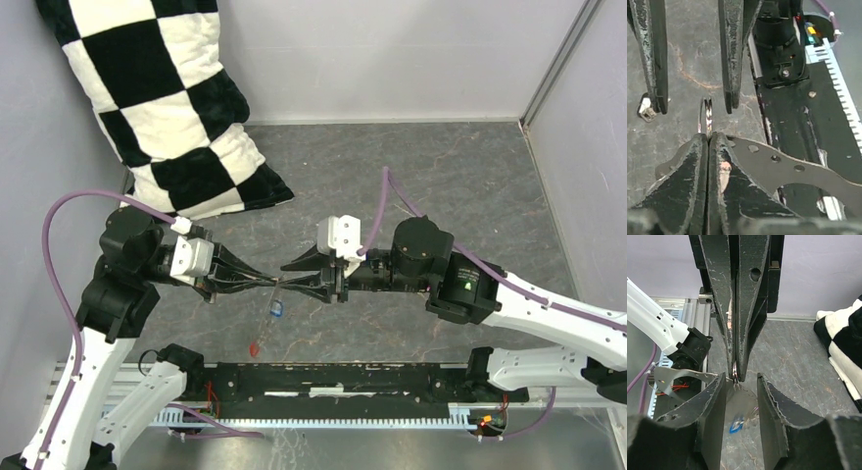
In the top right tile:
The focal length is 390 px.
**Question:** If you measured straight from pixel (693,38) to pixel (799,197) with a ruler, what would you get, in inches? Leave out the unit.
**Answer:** 13.5

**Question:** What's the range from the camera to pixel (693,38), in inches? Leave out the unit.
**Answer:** 26.9

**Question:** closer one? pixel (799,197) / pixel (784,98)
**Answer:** pixel (799,197)

